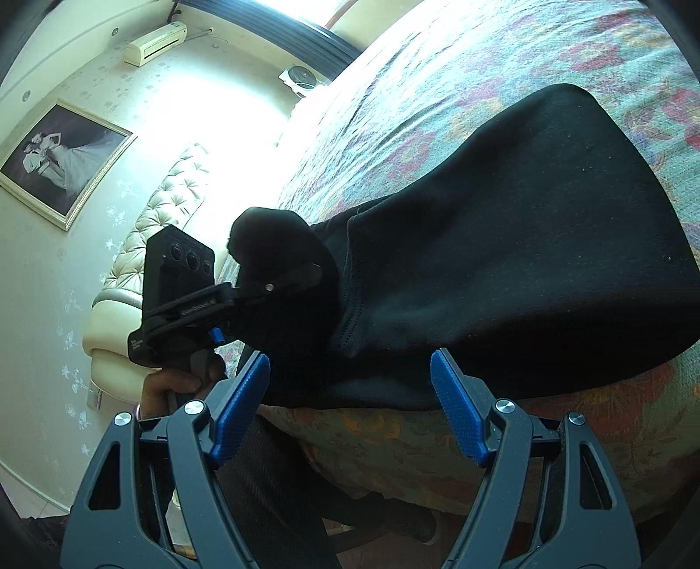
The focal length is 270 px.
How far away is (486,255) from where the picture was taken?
0.434 feet

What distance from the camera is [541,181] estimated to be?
0.11 m

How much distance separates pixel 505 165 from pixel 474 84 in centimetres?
20.6

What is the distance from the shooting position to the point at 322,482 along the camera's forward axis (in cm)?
34.2

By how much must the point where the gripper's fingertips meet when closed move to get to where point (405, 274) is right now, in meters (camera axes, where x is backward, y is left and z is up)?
(-0.053, -0.036, 0.043)

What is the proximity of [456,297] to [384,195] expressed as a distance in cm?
19.3

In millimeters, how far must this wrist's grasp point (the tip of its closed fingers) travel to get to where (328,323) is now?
98

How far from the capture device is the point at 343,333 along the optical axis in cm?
21.2

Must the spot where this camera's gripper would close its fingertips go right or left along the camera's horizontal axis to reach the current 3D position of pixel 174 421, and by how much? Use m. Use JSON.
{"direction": "left", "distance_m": 0.055}

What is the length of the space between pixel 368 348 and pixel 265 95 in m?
2.67

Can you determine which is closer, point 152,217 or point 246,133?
point 152,217

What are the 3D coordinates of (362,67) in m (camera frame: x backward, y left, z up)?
(-0.805, -0.045, 0.849)

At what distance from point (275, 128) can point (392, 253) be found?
1.86 metres

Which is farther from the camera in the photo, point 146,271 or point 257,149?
point 257,149

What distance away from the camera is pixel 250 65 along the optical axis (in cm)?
201.1

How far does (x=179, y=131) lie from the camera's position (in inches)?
56.46

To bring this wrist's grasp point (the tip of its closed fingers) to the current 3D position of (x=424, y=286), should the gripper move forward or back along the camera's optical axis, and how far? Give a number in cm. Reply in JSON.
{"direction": "forward", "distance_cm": 3.6}

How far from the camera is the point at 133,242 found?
1.00 m

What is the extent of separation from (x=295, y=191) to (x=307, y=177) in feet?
0.21

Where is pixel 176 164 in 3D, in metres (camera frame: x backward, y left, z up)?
(-1.244, 1.044, 0.711)

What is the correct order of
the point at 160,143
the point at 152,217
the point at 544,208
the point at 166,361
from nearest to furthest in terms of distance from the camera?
1. the point at 544,208
2. the point at 166,361
3. the point at 152,217
4. the point at 160,143

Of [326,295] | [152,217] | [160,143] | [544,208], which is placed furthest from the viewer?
[160,143]

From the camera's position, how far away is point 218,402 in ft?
0.26

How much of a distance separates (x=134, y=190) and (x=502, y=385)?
1.90 m

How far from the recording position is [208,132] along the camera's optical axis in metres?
1.38

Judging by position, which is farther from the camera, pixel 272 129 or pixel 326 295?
pixel 272 129

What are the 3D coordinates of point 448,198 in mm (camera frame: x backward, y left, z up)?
(-164, -64, 57)
